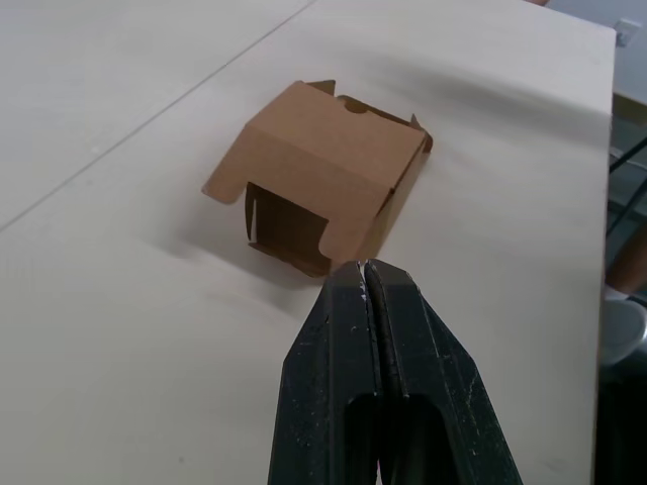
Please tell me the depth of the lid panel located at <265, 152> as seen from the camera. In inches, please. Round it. 9
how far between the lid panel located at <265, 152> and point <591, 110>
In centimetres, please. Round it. 43
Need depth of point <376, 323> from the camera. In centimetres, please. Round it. 7
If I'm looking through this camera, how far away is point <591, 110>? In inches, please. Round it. 18
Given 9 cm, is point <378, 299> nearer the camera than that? Yes
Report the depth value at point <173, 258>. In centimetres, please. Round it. 25
